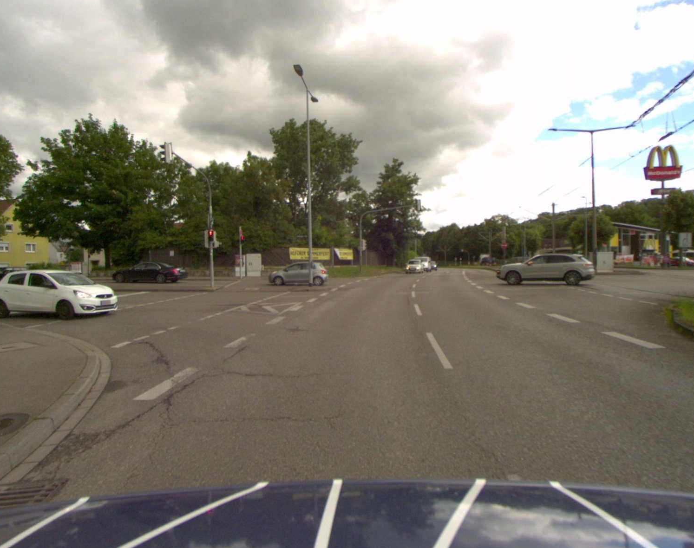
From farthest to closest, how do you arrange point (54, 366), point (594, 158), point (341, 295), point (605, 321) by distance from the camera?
point (594, 158)
point (341, 295)
point (605, 321)
point (54, 366)

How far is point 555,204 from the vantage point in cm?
4604

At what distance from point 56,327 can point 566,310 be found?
15.0m

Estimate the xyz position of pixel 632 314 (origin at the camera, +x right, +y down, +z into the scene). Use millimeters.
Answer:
(7762, 1091, 11701)

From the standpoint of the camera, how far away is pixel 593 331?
9.35 metres

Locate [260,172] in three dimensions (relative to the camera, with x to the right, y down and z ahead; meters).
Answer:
(-7.35, -8.58, 35.53)

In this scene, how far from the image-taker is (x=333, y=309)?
15.2 meters

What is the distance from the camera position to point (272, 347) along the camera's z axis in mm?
8654

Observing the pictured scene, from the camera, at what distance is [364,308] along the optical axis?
15.4 meters

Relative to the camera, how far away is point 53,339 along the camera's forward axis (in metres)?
9.89

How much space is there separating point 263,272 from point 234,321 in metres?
22.3

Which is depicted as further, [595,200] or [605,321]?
[595,200]

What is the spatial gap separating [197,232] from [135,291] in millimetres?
13275

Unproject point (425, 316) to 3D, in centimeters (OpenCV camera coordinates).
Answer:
(235, 126, 1279)

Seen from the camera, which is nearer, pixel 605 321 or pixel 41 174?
pixel 605 321

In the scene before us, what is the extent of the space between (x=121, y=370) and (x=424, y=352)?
17.3 ft

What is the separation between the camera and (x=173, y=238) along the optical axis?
3497cm

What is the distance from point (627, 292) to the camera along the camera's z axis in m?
18.9

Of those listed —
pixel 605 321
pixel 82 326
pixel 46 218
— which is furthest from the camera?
pixel 46 218

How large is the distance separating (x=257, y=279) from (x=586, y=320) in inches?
987

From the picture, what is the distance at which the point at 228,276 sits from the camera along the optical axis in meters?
33.6

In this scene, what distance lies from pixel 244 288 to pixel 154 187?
19.2 m

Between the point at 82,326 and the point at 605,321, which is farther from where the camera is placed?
the point at 82,326
